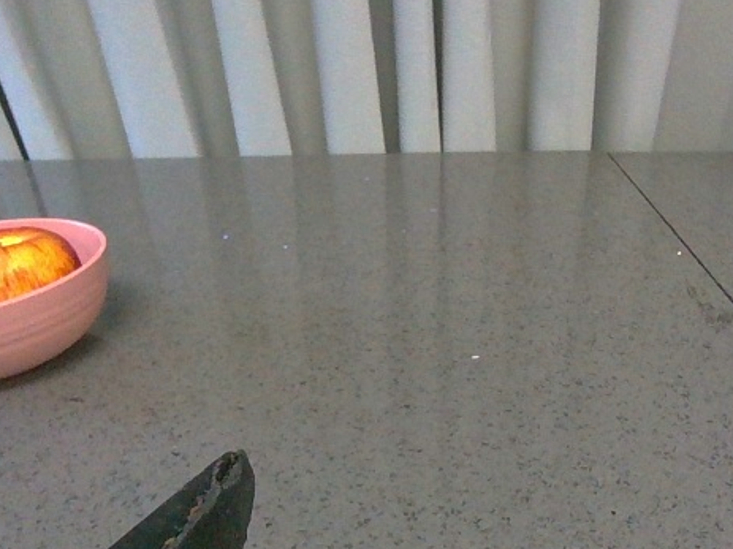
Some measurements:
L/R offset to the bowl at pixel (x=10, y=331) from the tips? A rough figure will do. left: 22 cm
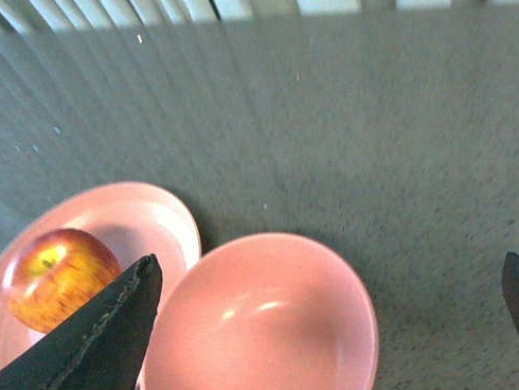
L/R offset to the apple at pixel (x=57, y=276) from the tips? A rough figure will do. left: 17 cm
